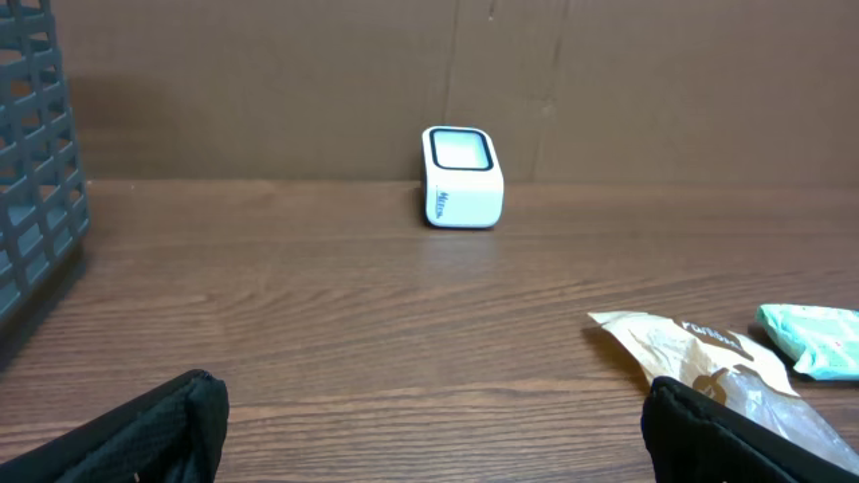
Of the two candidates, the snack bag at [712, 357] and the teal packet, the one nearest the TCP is the snack bag.
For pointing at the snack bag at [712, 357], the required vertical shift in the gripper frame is down.
